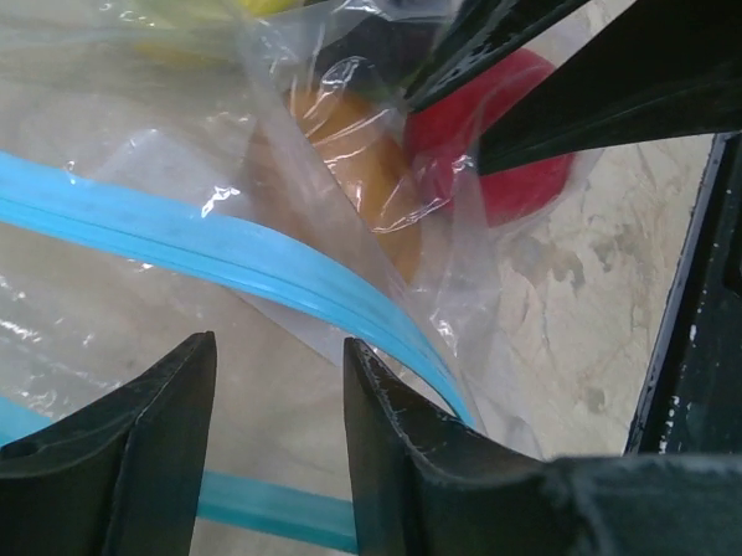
In this shot, the vertical image direction of the red fruit seen at x=442, y=130 with respect to the blue zip strip seen at x=273, y=509 is up.
compared to the red fruit seen at x=442, y=130, the blue zip strip seen at x=273, y=509 is more to the left in this shot.
